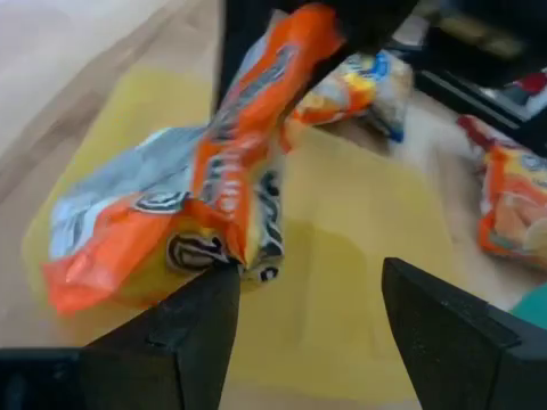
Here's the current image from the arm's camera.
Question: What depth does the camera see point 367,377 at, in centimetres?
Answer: 20.3 centimeters

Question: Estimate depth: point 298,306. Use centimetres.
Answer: 21.2 centimeters

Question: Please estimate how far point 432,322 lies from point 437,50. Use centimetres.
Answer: 12.9 centimeters

